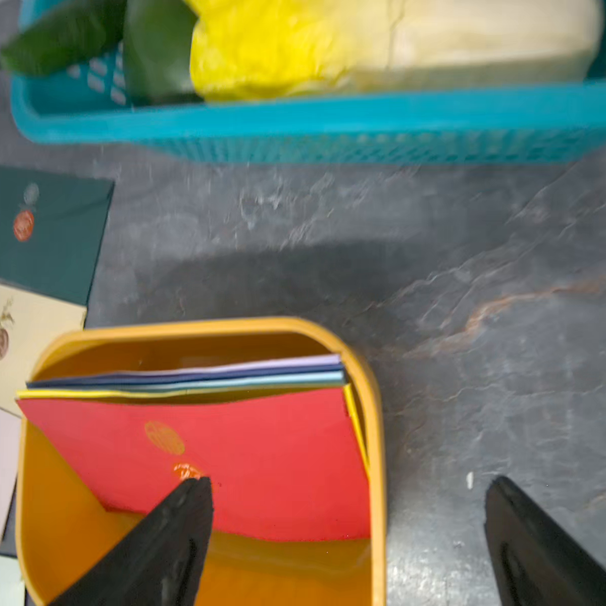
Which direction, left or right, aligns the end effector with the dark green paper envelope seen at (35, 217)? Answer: left
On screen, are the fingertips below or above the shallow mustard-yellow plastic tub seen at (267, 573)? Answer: above
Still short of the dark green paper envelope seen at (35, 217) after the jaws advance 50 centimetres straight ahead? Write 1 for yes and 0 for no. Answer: 0
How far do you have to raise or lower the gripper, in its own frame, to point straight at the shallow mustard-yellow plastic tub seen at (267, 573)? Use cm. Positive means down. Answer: 16.4
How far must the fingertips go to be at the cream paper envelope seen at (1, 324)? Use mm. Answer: 436
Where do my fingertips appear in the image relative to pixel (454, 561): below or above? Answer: above
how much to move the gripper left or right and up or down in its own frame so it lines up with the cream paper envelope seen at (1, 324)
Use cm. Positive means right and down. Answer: -35.7, 8.6
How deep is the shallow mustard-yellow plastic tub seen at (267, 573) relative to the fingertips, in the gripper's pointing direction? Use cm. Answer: 6.4
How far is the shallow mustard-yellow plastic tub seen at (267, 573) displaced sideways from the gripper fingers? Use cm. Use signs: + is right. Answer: -5.5
